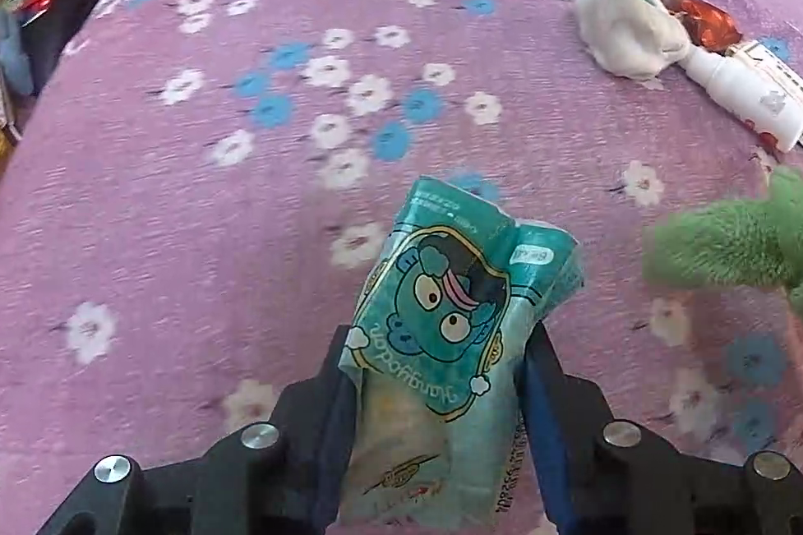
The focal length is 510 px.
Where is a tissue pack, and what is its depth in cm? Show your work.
Position in the image: (445, 367)
Edge pixels: (346, 336), (517, 392)
Size in the image = √((517 - 346)² + (392 - 336)²) = 180 px
True size ≈ 3.9 cm
Distance from the camera = focal length × true size / size in the image = 510 × 3.9 / 180 = 11.1 cm
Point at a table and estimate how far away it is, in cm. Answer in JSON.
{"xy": [247, 186], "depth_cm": 20.6}
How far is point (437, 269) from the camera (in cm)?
11.6
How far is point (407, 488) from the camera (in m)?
0.10
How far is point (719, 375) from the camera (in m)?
0.17
